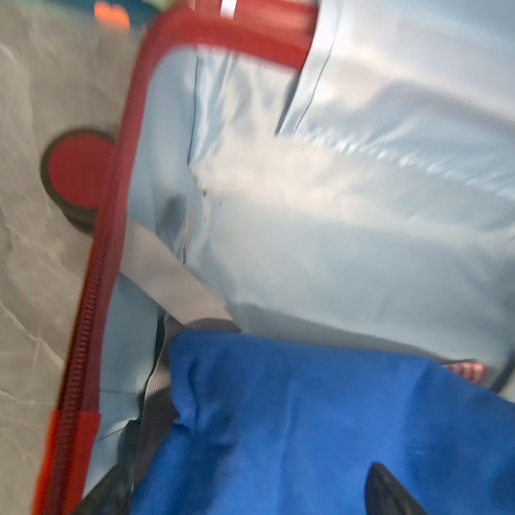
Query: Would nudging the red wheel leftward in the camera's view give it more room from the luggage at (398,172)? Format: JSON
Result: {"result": "yes"}
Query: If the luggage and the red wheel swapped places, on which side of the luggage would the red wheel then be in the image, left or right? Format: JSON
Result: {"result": "right"}
